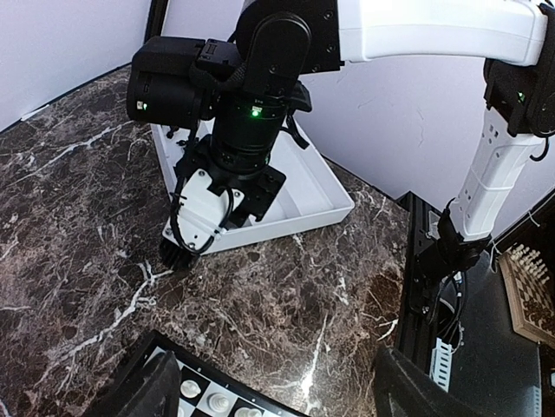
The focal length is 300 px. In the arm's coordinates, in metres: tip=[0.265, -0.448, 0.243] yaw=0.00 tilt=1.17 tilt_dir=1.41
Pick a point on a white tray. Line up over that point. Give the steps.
White tray: pixel (313, 200)
Where the gripper would land: (198, 403)
Error right in the image ≈ 0.149 m
Error up in the image ≈ 0.314 m
Image right, in the arm's axes = (cos(yaw), sin(yaw)) = (cos(0.00), sin(0.00)) = (1.000, 0.000)
Image up, in the arm's axes = (-sin(yaw), cos(yaw)) = (0.000, 1.000)
Move = error right * image right + error up * image up = 0.149 * (1.000, 0.000) + 0.314 * (0.000, 1.000) = (0.149, 0.314) m
Target = tip + move = (0.265, -0.448) + (0.149, 0.314) = (0.414, -0.134) m
Length of the move = sqrt(0.149^2 + 0.314^2) = 0.348 m
Lined up to begin with (within 0.02 m)? 0.348 >= 0.02, so no
